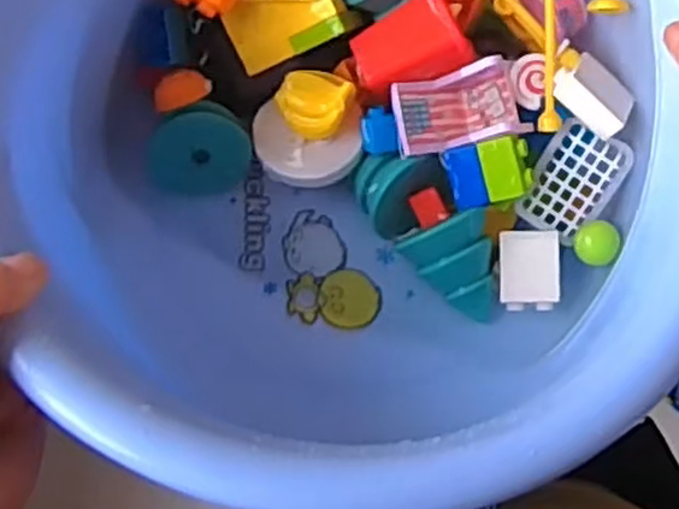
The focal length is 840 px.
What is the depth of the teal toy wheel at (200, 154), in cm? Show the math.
Edge pixels: (147, 155), (254, 156)
Actual span: about 5.9 cm
Span in the image = sqrt((254 - 147)^2 + (156 - 155)^2) = 107 px
Depth = focal length * actual span / span in the image = 840 * 5.9 / 107 = 46.3 cm
